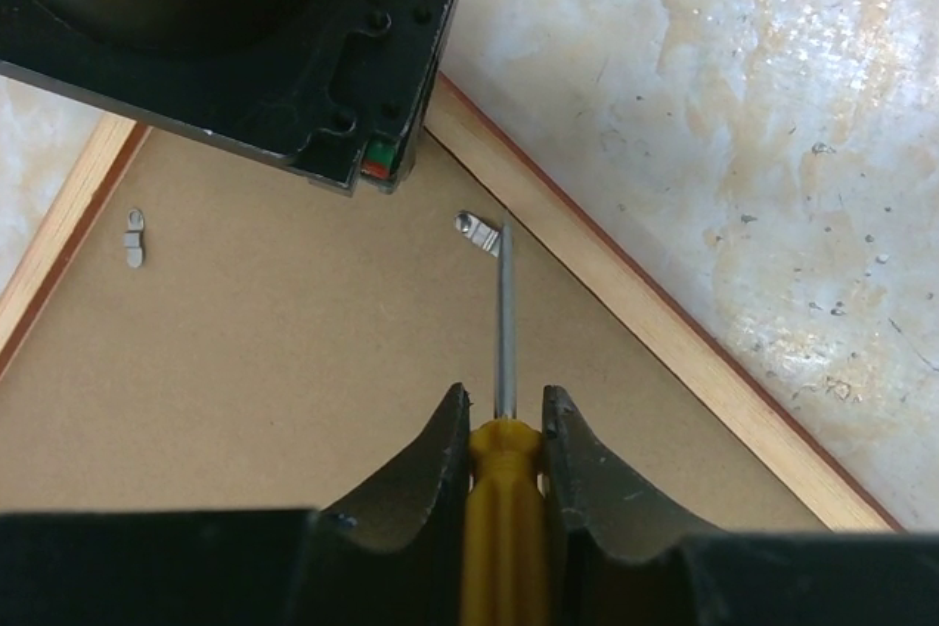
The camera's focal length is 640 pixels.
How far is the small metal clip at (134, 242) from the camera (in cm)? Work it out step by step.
Actual span ≈ 2.4 cm
Endpoints: (134, 208), (134, 267)
Span in pixels = 267 − 208 = 59 px
Distance = focal length × actual span ÷ span in pixels = 640 × 2.4 ÷ 59 = 26.0 cm
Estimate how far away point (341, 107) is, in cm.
11.9
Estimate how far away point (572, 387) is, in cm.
22.5
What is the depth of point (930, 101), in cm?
18.6
